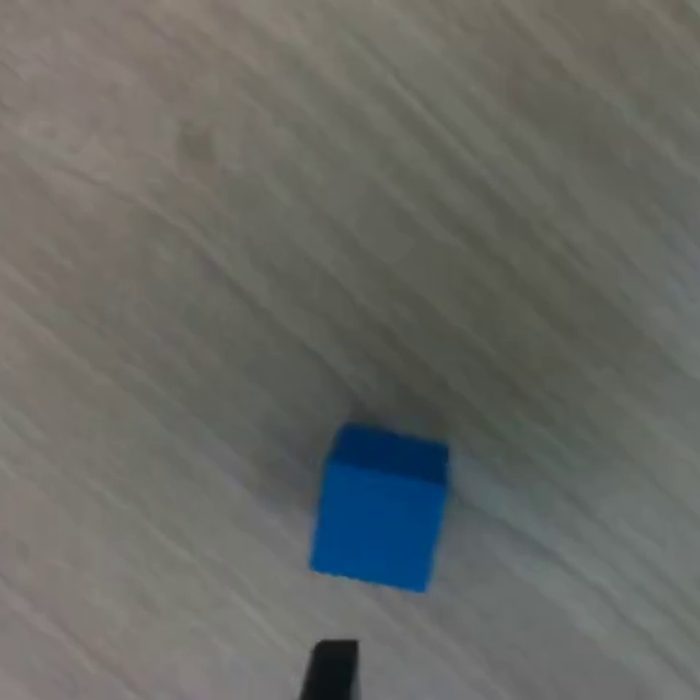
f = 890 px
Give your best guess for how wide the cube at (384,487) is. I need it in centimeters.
About 2.5cm across.

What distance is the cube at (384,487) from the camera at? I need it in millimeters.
About 183mm.

